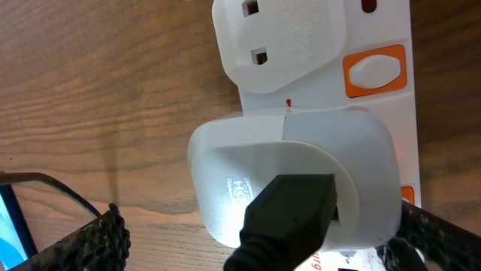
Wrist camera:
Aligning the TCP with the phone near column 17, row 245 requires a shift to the left.
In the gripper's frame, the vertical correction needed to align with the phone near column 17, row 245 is 15.1 centimeters down.
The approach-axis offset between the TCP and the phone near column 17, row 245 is 11.9 centimeters.
